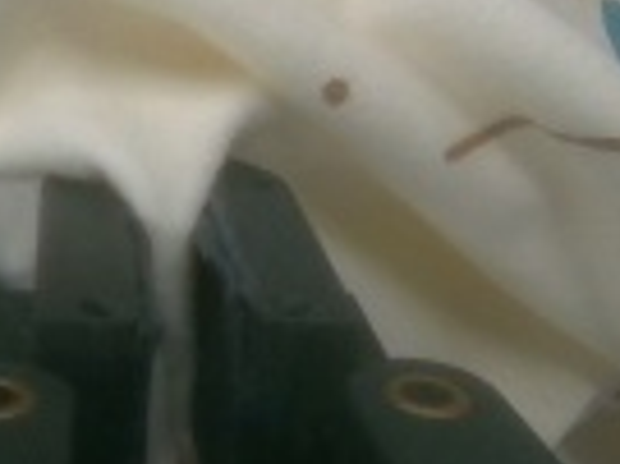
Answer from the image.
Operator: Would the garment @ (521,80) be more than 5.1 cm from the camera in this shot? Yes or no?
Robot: Yes.
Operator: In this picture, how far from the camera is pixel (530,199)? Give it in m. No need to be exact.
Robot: ~0.11 m.
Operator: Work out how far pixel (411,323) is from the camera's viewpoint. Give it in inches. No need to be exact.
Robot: ~5 in.
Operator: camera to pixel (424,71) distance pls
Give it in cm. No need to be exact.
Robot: ~11 cm.
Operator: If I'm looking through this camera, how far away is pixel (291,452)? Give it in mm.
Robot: ~79 mm.
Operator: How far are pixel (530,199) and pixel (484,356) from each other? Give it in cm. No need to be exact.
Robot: ~2 cm.
